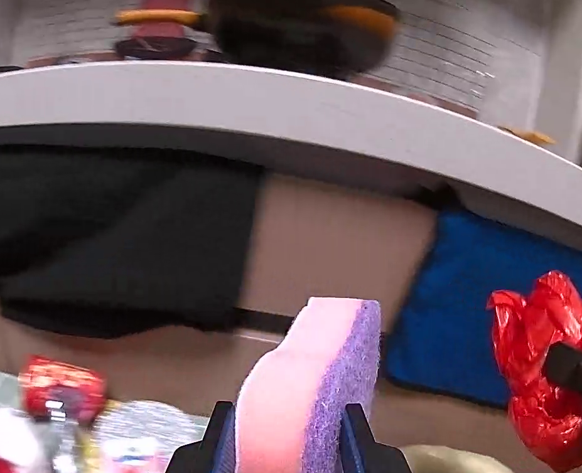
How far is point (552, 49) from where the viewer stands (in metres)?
0.72

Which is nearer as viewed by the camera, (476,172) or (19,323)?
(476,172)

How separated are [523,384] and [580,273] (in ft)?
0.86

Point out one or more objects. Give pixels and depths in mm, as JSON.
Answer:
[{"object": "blue cloth", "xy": [452, 314], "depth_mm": 339}, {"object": "black pan", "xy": [304, 29], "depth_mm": 470}, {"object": "black cloth", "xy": [65, 239], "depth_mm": 321}]

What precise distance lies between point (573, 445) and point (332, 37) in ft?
1.70

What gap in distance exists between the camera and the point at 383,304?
1.139ft

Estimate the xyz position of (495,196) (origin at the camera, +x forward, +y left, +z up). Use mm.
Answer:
(322, -187, 44)

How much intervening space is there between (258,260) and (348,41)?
349mm

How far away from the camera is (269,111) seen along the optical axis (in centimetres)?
28.3

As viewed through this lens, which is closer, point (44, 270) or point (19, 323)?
point (44, 270)

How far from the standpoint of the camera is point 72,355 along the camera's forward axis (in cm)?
36.9

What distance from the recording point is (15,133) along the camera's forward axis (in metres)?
0.30

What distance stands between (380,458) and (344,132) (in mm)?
245

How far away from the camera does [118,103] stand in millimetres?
280

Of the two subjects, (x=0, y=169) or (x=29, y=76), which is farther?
(x=0, y=169)

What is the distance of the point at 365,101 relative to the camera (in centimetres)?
27.9

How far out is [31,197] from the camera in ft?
1.00

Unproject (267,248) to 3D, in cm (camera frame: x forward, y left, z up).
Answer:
(33.7, 2.1, -1.0)
